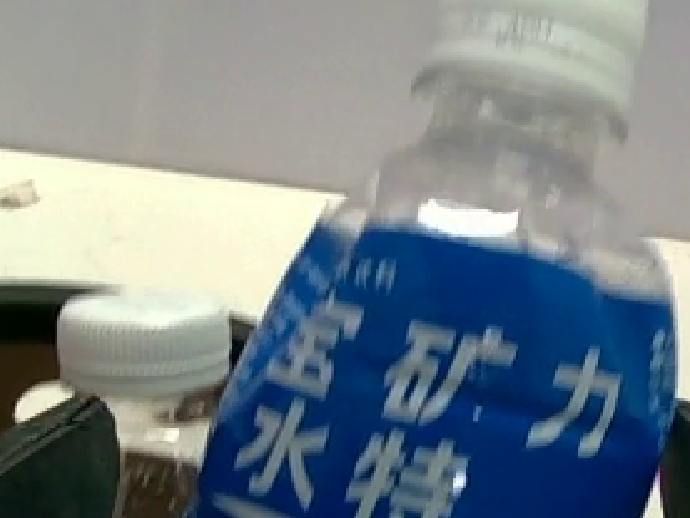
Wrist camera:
Prompt: Which of the blue-label bottle at pixel 439,474 and the surface at 175,183 is at the front, depth-wise?
Response: the blue-label bottle at pixel 439,474

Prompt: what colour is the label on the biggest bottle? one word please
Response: blue

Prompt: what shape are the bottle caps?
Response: round, like short cylinders

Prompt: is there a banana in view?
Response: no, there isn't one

